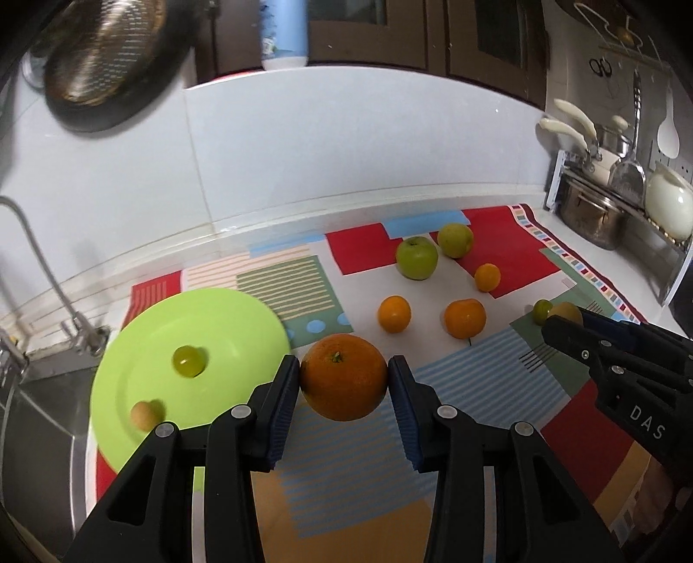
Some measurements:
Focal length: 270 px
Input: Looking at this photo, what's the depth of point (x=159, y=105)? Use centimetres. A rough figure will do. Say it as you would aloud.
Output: Nineteen centimetres
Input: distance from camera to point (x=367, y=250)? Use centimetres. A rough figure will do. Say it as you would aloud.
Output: Thirty-five centimetres
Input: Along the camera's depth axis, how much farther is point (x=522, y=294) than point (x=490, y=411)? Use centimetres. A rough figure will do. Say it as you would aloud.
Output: Ten centimetres
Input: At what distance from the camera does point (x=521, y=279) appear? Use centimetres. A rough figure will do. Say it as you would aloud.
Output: Thirty centimetres
